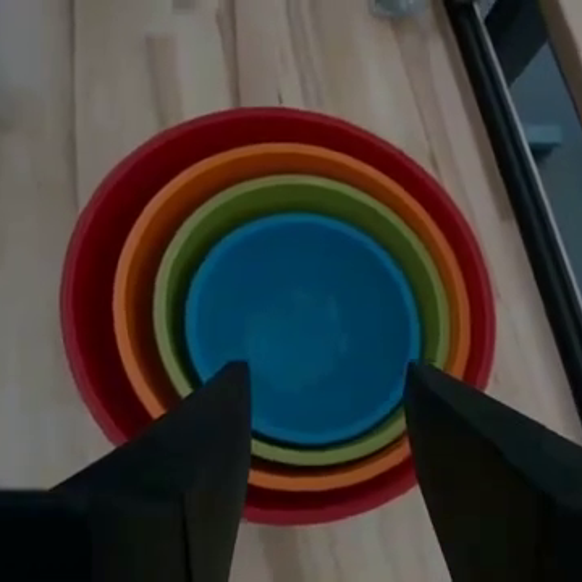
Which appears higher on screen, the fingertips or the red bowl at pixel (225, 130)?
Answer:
In the picture, the red bowl at pixel (225, 130) appears higher than the fingertips.
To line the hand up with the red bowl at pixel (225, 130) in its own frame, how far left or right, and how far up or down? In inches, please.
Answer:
The gripper should go 1.8 in to the left and 1.3 in up.
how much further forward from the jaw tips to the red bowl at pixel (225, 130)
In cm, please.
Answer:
27.4 cm ahead.
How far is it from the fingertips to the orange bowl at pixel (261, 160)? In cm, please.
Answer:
approx 27.3 cm
